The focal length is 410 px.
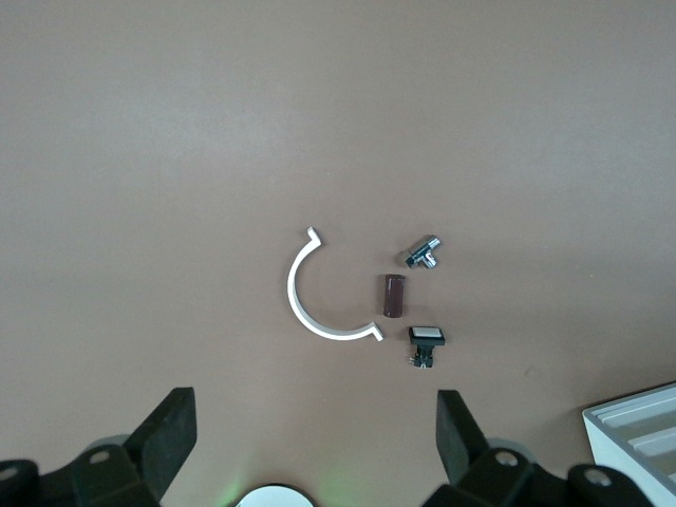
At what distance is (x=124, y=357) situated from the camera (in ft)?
2.144

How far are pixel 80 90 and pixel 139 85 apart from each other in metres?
0.086

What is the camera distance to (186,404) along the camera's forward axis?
14.5 centimetres

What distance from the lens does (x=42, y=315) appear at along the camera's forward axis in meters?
0.642

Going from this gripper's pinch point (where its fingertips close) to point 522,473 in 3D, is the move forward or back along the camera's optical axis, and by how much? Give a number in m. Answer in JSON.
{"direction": "back", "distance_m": 0.064}

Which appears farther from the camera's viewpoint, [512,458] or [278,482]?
[278,482]

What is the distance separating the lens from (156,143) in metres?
0.591

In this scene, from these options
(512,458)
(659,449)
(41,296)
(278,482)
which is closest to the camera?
(512,458)

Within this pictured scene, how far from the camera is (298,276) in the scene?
625mm

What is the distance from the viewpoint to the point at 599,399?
65.6 centimetres

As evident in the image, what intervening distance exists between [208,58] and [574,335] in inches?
26.93

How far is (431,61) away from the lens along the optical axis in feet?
1.858

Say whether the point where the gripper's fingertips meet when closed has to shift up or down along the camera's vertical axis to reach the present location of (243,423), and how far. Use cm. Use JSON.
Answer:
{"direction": "down", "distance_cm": 21.0}

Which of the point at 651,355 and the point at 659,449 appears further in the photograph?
the point at 651,355

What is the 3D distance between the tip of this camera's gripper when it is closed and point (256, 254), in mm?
475

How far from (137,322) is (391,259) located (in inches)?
16.12

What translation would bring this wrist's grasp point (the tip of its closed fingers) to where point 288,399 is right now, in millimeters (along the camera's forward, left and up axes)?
(498, 75, -168)

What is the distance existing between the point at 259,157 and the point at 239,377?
34.6 cm

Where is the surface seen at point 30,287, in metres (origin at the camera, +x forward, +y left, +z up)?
(0.634, 0.487, -0.047)

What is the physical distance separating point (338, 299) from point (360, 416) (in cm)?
20.2

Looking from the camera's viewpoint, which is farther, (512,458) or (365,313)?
(365,313)

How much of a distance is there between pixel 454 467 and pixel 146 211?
599mm

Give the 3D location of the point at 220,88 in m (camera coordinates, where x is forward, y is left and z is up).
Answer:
(0.576, 0.171, 0.240)

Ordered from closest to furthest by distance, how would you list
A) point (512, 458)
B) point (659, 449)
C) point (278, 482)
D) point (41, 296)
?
1. point (512, 458)
2. point (659, 449)
3. point (41, 296)
4. point (278, 482)

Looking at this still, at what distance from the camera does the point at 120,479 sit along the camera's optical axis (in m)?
0.101

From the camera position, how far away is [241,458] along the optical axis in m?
0.684

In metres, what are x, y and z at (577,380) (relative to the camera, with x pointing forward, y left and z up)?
(0.650, -0.378, -0.197)
